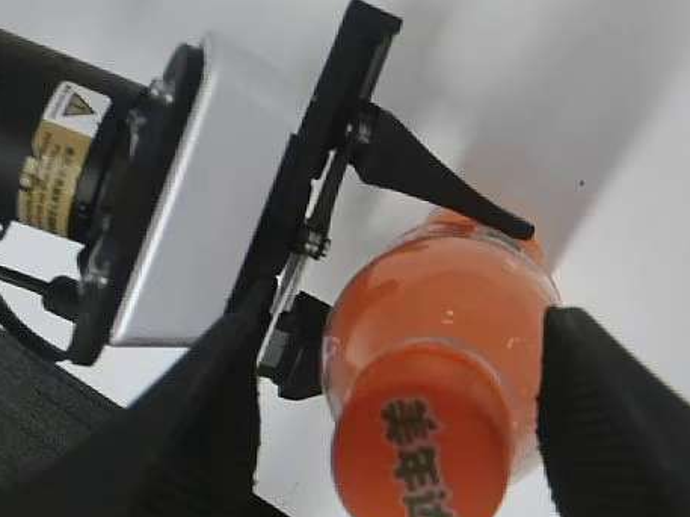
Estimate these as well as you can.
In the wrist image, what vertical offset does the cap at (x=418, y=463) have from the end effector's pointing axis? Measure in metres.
0.013 down

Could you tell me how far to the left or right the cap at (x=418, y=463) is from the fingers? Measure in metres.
0.003 right

